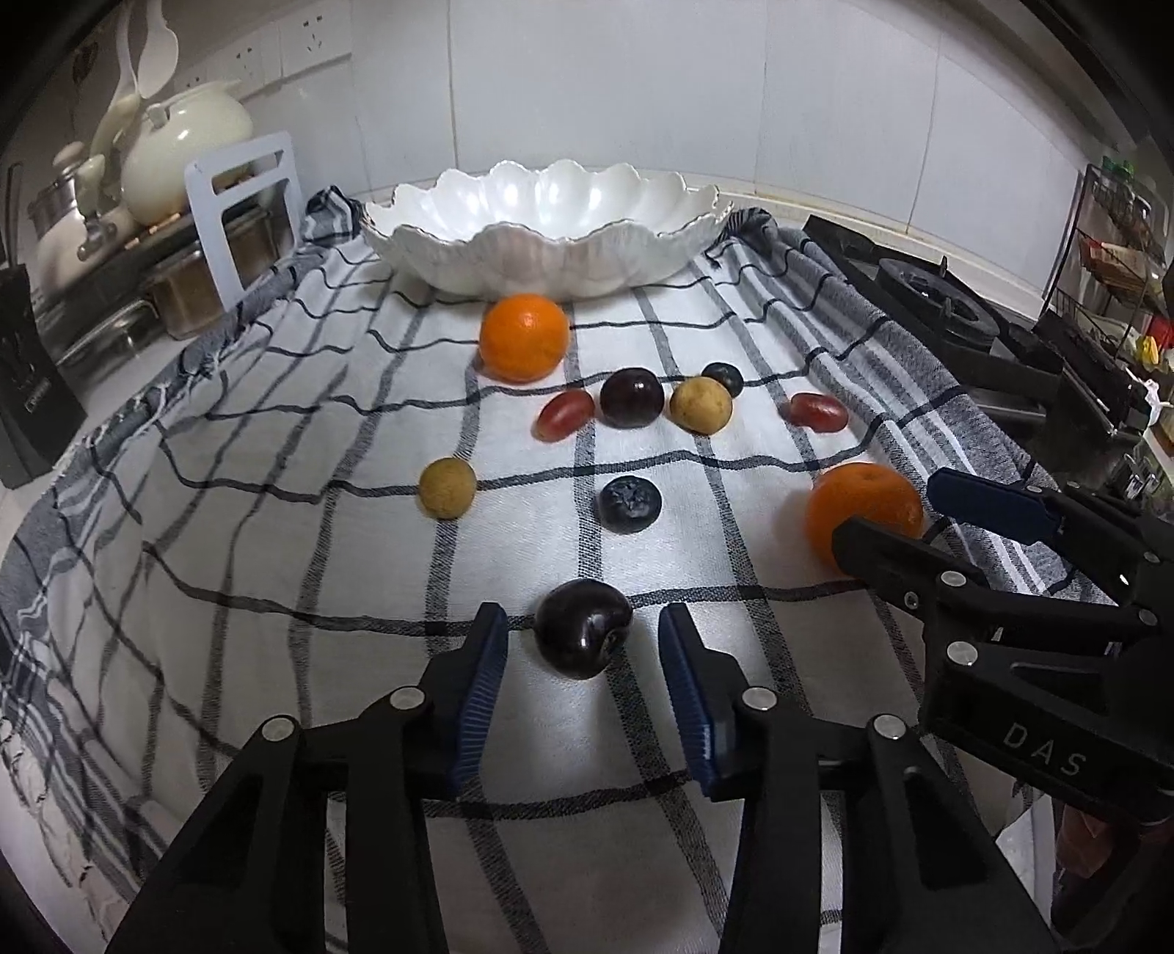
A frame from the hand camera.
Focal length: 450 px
The width of the dark cherry near (x=584, y=638) is 0.03 m.
Between the scalloped white bowl near (x=544, y=219) and the checked cloth near (x=294, y=513), the object deeper in the scene is the scalloped white bowl.
